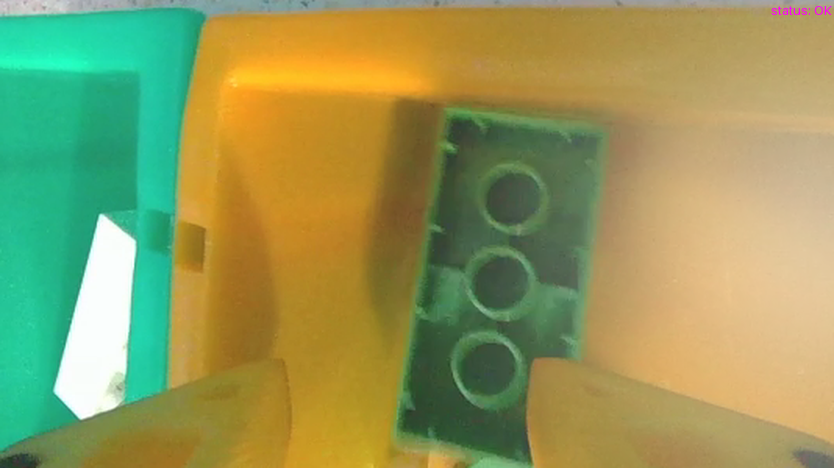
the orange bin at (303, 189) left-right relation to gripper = left
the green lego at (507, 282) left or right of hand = right
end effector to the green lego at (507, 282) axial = 1 inch
